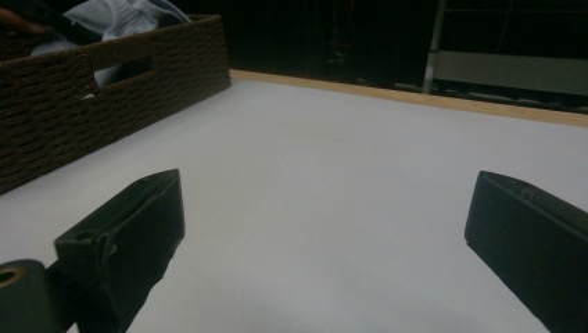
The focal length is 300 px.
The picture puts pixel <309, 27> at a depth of 1548 millimetres.
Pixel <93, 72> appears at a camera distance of 357 millimetres.
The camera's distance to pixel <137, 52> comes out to 394 millimetres.
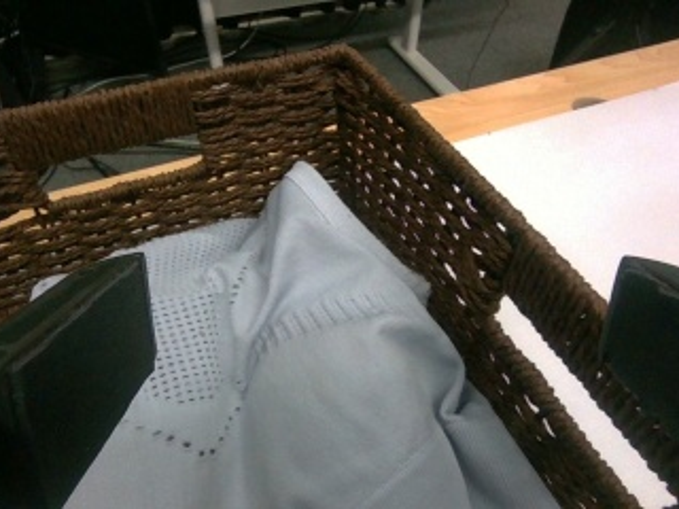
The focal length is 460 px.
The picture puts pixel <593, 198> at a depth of 345 millimetres.
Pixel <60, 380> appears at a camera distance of 63 millimetres.
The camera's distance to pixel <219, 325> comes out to 206 millimetres.
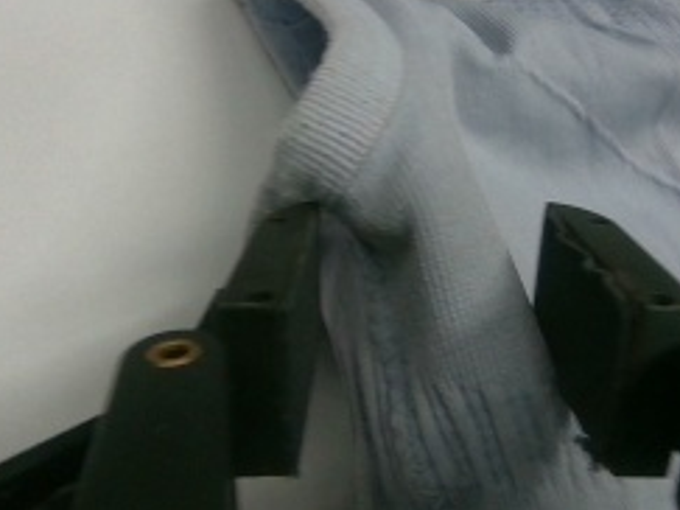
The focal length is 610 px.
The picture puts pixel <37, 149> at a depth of 176 millimetres.
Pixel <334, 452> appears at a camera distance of 139 millimetres.
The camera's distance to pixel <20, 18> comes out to 205 millimetres.
